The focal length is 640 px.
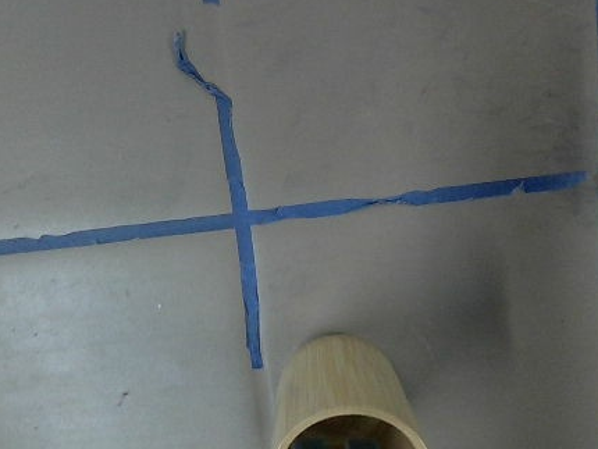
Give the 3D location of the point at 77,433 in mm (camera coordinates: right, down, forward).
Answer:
(-152, 143, 433)

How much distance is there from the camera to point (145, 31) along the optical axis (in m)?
0.399

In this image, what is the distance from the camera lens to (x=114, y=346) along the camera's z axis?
1.394ft

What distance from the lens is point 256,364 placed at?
426 millimetres

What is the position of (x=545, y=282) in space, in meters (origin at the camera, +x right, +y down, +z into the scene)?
(0.159, 0.038, 0.416)

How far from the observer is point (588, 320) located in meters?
0.419

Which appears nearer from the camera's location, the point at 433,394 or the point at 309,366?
the point at 309,366

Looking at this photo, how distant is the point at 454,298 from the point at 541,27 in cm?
17.6

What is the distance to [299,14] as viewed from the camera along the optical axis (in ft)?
1.301

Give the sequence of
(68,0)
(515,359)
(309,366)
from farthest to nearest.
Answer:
(515,359) > (68,0) > (309,366)

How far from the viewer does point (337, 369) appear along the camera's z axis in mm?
355

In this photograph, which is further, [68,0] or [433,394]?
[433,394]

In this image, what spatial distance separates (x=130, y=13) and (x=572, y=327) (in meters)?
0.345

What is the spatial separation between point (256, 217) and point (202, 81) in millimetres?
91

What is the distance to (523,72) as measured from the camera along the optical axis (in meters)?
0.400

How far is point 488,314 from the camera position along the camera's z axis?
1.376ft

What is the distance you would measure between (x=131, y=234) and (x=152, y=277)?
0.031 metres

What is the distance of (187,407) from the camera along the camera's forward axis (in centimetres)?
43.0

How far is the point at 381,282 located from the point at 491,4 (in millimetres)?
184

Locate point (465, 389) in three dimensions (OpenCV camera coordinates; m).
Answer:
(0.111, 0.110, 0.426)

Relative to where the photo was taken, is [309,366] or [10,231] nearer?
[309,366]

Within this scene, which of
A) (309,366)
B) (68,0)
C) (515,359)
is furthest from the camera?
(515,359)

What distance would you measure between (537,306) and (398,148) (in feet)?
0.453
